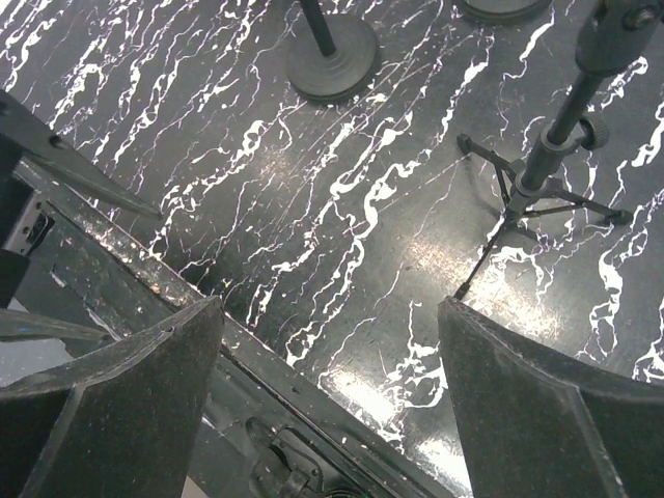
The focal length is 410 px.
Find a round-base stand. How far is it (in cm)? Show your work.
Location: (326, 80)
Edges: (287, 59), (379, 59)
Size in pixels = 379 − 287 = 92 px
Actual size ≈ 10.6 cm
Depth = focal length × actual size ÷ size in pixels = 410 × 10.6 ÷ 92 = 47.2 cm
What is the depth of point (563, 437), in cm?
6.9
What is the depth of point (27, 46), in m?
0.617
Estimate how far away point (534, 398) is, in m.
0.079
